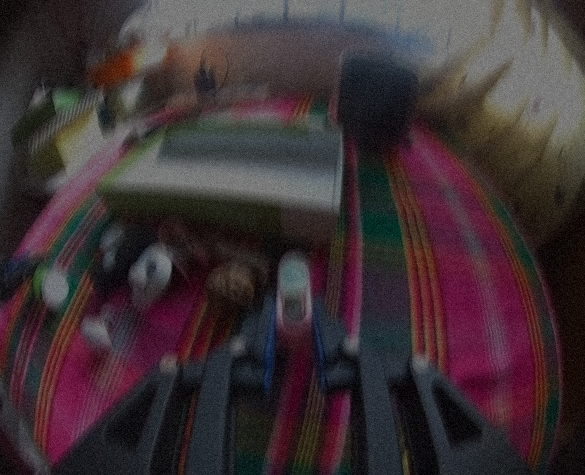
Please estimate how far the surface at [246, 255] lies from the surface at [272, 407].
approx. 9.5cm

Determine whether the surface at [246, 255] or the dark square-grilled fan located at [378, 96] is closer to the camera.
the surface at [246, 255]

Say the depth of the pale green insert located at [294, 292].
approx. 11.0cm

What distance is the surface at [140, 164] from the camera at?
approx. 23.0cm

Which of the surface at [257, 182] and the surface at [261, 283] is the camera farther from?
the surface at [257, 182]

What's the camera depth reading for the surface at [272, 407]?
approx. 9.6cm

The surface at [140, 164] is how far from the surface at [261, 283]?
approx. 22.9cm

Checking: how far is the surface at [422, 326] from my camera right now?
approx. 12.6cm

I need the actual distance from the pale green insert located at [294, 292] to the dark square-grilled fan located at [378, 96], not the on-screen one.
approx. 27.0cm

